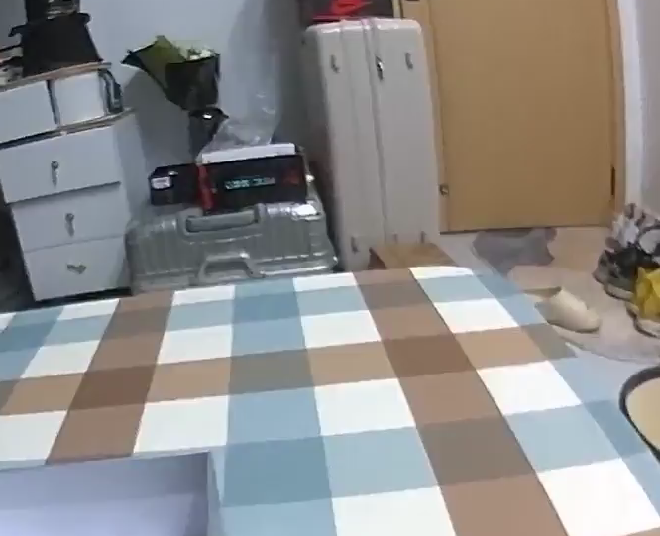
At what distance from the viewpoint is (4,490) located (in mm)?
264

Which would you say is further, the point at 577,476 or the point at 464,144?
the point at 464,144

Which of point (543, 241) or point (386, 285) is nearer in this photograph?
point (386, 285)

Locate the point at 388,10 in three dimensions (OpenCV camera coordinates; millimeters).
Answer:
(189, -689, 1541)

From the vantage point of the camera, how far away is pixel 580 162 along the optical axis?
2.13m

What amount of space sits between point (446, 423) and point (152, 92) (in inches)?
66.50

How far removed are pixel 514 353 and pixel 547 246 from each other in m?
1.67

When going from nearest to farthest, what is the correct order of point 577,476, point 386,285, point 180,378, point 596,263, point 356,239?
point 577,476, point 180,378, point 386,285, point 356,239, point 596,263

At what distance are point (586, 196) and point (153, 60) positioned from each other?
1.58m

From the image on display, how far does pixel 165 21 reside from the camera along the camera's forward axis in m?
1.81

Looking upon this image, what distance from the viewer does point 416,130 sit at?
1.53 meters

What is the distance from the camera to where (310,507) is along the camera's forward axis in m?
0.32

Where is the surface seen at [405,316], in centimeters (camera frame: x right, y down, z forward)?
(6.9, 4.2, 55.1)

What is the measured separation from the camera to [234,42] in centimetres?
186.5

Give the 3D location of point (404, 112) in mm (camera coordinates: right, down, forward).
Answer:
(200, -392, 1508)

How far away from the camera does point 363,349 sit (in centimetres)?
49.5

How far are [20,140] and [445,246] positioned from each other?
134.8 centimetres

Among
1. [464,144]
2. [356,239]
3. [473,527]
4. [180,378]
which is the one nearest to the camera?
[473,527]

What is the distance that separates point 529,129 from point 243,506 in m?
2.02

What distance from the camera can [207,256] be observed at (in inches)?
53.55

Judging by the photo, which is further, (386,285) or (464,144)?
(464,144)

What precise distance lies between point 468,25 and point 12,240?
1653mm

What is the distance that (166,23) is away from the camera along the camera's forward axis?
180.9 cm
